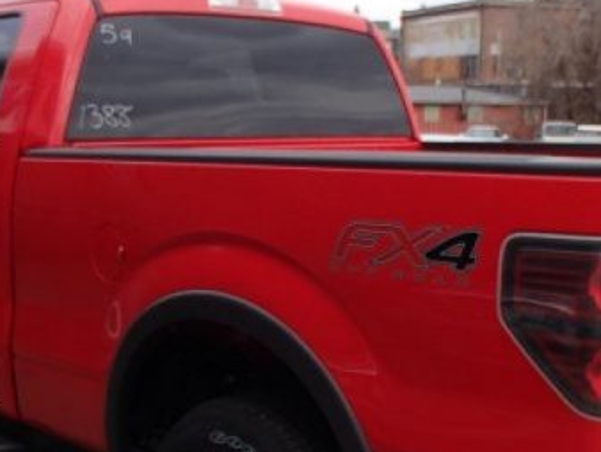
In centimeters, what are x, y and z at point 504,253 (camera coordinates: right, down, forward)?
(42, 6, 238)

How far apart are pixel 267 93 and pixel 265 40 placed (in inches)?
8.8

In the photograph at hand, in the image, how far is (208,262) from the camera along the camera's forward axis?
3044mm

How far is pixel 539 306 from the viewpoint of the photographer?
2325mm

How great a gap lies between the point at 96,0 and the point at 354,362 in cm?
193

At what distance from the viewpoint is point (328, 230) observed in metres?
2.73

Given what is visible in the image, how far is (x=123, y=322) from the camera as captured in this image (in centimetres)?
332

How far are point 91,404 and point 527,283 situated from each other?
1669mm

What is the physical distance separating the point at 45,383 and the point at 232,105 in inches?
49.8

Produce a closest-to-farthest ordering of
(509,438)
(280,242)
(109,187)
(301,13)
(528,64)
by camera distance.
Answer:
(509,438) → (280,242) → (109,187) → (301,13) → (528,64)

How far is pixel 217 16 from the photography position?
4.40 m

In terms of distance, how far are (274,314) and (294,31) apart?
204 cm

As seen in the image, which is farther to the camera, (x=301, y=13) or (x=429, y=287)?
(x=301, y=13)

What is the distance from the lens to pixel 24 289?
147 inches

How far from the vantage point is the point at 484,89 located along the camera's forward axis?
211 ft

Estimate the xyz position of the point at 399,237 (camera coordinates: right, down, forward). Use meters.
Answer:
(0.22, 0.03, 2.58)

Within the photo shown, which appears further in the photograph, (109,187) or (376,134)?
(376,134)

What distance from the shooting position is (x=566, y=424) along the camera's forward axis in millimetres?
2305

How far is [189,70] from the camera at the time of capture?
4.25m

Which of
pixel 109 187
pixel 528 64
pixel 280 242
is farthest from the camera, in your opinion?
pixel 528 64

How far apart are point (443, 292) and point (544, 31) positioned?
49.8 metres

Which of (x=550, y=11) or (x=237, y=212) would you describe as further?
(x=550, y=11)

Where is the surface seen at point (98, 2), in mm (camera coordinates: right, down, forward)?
(-689, -759, 4048)
